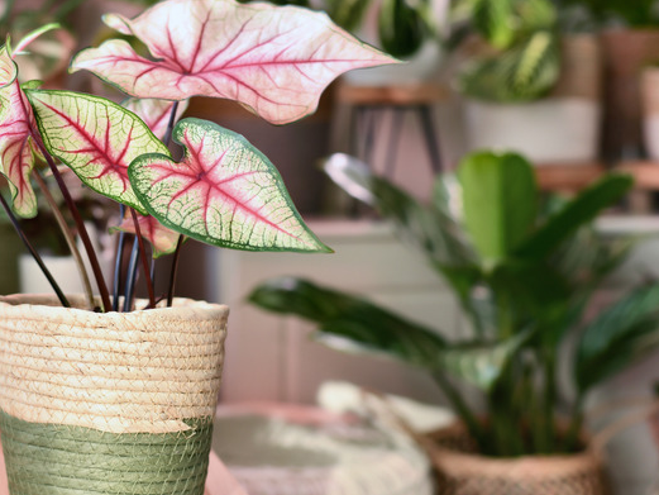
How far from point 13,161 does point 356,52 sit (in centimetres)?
20

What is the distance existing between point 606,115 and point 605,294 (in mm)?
545

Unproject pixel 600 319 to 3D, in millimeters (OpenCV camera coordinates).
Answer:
(490, 131, 1709)

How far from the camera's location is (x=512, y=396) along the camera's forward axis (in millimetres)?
1654

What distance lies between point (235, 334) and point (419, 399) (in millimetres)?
417

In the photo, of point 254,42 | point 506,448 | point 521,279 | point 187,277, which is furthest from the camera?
point 187,277

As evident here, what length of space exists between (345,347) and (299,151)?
0.53 m

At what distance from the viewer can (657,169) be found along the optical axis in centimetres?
202

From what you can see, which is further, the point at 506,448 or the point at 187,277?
the point at 187,277

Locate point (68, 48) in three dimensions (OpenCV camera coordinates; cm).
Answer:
(-41, -32, 144)

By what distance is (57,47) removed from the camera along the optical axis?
1.40m

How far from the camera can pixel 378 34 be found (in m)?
1.75

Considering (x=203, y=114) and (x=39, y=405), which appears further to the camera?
(x=203, y=114)

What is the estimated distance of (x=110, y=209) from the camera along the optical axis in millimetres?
1136

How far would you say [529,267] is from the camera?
4.42 ft

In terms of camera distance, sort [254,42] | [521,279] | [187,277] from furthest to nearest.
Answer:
1. [187,277]
2. [521,279]
3. [254,42]

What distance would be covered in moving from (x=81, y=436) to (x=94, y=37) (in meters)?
1.52

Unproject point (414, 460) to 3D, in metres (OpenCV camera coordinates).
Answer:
(0.13, 0.32, 1.42)

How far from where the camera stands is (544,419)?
168 centimetres

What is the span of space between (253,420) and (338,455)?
8.4 inches

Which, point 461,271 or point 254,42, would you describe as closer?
point 254,42

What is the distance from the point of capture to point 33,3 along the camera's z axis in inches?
71.3

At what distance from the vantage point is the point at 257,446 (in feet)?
4.65
